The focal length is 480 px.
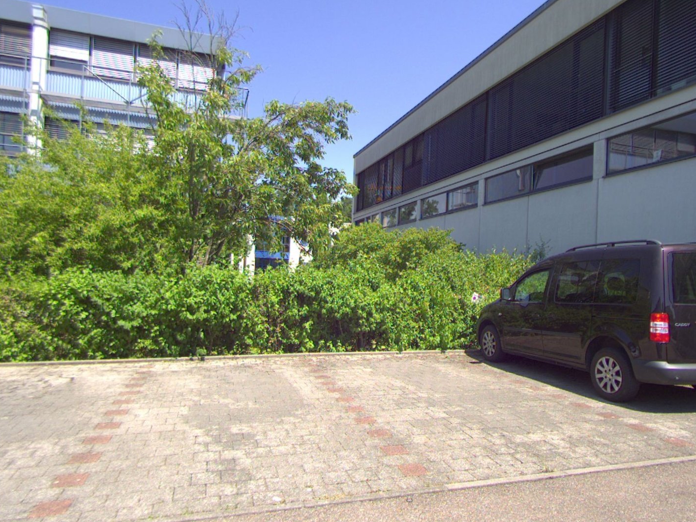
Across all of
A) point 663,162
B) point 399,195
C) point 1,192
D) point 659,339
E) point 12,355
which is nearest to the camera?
point 659,339

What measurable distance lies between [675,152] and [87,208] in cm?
1220

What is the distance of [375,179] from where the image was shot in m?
30.2

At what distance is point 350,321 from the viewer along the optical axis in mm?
8602

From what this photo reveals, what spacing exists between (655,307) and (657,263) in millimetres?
476

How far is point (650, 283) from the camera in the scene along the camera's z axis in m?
5.21

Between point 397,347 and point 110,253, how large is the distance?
5.11 meters

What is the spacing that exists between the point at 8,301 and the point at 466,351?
7374 mm

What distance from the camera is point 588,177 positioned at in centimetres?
1252

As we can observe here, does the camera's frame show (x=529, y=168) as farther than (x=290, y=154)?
Yes

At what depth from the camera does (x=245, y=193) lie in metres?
11.2

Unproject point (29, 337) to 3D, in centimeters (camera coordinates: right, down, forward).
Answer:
(-488, 114, 755)

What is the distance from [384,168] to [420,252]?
13589 millimetres

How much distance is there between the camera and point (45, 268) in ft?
29.3

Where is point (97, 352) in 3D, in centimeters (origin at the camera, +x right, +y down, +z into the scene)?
(-390, 136, 765)

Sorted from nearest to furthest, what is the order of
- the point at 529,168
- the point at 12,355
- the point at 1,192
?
the point at 12,355 < the point at 1,192 < the point at 529,168

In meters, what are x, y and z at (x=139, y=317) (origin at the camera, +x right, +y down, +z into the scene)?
(-3.26, 0.84, 7.69)

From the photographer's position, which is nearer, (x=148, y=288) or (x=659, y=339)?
(x=659, y=339)

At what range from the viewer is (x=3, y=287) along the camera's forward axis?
7.49 m

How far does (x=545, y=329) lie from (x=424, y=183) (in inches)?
641

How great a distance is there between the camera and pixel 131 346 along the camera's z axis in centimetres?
780

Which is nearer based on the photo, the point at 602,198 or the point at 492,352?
the point at 492,352

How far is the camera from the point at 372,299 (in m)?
8.71
